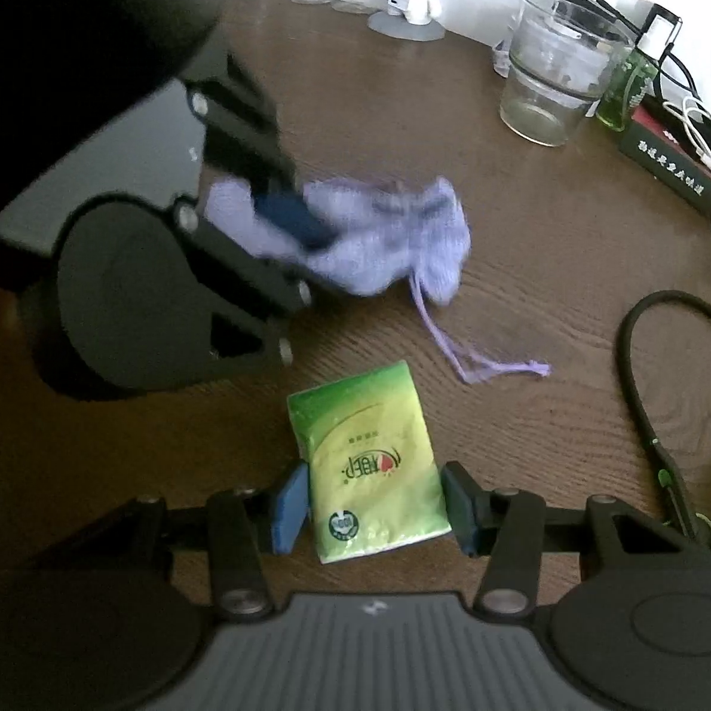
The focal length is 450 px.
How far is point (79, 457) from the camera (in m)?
0.16
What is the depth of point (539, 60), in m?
0.23
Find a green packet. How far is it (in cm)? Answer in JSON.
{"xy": [361, 429], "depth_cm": 14.5}
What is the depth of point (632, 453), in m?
0.20
